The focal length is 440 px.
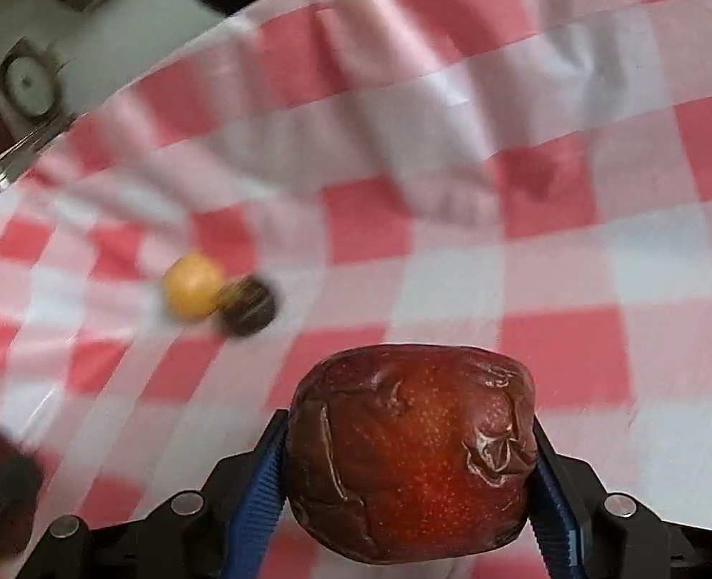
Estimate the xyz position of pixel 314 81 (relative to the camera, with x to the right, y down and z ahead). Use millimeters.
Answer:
(-25, -116, 227)

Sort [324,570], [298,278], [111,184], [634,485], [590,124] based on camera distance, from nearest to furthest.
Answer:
[634,485], [324,570], [590,124], [298,278], [111,184]

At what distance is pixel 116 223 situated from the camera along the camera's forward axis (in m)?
0.34

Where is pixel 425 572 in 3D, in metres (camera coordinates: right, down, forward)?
(0.020, 0.091, 0.119)

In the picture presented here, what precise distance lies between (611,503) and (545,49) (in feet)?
0.65

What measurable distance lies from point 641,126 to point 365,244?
0.18 meters

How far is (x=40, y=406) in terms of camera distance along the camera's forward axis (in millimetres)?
293

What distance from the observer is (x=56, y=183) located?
347 millimetres

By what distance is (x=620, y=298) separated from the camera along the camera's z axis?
174 mm

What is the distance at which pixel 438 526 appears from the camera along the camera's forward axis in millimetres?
81

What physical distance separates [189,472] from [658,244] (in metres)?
0.26

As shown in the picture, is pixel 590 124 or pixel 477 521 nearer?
pixel 477 521

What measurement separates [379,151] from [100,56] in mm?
1063

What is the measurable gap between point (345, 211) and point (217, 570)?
9.64 inches

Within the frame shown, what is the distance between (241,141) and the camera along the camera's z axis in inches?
10.72

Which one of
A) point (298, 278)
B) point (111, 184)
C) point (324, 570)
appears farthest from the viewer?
point (111, 184)

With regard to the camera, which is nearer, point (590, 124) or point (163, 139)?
point (590, 124)

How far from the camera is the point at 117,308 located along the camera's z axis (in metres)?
0.34

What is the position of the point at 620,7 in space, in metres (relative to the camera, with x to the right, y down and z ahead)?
(0.120, -0.138, 0.149)

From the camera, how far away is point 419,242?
0.27 metres

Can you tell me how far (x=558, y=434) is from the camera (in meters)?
0.14

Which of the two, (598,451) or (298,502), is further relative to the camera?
(598,451)

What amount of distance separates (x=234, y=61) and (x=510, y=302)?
0.681ft
